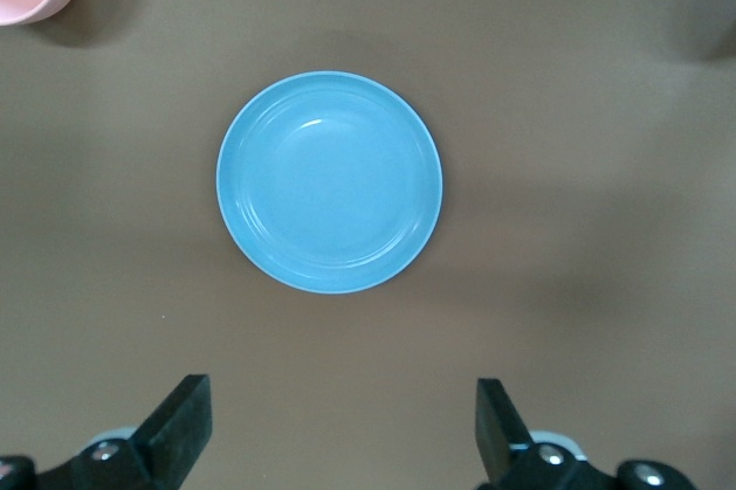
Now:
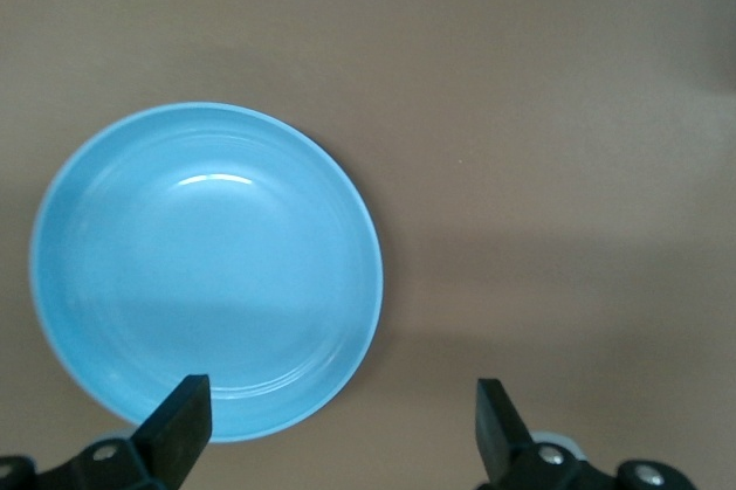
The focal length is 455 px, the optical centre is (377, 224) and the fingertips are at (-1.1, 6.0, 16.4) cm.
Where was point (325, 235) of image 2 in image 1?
[403, 162]
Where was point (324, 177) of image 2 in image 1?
[405, 122]
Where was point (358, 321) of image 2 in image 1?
[422, 220]
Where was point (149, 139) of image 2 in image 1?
[287, 96]
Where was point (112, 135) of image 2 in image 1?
[264, 94]
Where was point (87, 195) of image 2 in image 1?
[246, 135]
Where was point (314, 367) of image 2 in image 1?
[390, 250]
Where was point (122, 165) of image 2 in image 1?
[268, 113]
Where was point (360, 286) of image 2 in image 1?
[426, 196]
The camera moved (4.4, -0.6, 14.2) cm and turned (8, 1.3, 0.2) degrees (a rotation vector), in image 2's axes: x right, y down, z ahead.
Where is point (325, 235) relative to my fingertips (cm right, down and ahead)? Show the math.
Match in image 1: (403, 162)
Lens distortion: small
Without the rotation = (403, 162) rotated by (-8, -1.3, -0.2) degrees = (392, 226)
Parallax in x = 392 - 325 = 67 px
Pixels from centre = 392 - 377 = 15 px
Depth = (focal length * move right - pixels from centre * move ahead) / parallax = (455 * 4.4 - 15 * 14.2) / 67 = (2002 - 213) / 67 = 1789 / 67 = 26.7 cm
Right of the camera = (x - centre x) * depth / focal length = (325 - 377) * 26.7 / 455 = -3.1 cm
Down from the camera = (y - centre y) * depth / focal length = (235 - 224) * 26.7 / 455 = 0.6 cm
Offset = (right, down, depth) - fingertips = (-3.1, 0.6, 26.7) - (-1.1, 6.0, 16.4) = (-2.0, -5.4, 10.3) cm
If I closed now, would that point be between the fingertips? no
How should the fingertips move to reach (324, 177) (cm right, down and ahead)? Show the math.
Match in image 1: (405, 122)
Lens distortion: small
Without the rotation = (405, 122) rotated by (-8, -1.3, -0.2) degrees = (394, 187)
Parallax in x = 394 - 324 = 70 px
Pixels from centre = 394 - 377 = 17 px
Depth = (focal length * move right - pixels from centre * move ahead) / parallax = (455 * 4.4 - 17 * 14.2) / 70 = (2002 - 241.4) / 70 = 1760.6 / 70 = 25.2 cm
Right of the camera = (x - centre x) * depth / focal length = (324 - 377) * 25.2 / 455 = -2.9 cm
Down from the camera = (y - centre y) * depth / focal length = (177 - 224) * 25.2 / 455 = -2.6 cm
Offset = (right, down, depth) - fingertips = (-2.9, -2.6, 25.2) - (-1.1, 6.0, 16.4) = (-1.8, -8.6, 8.8) cm
If I closed now, would that point be between the fingertips? no
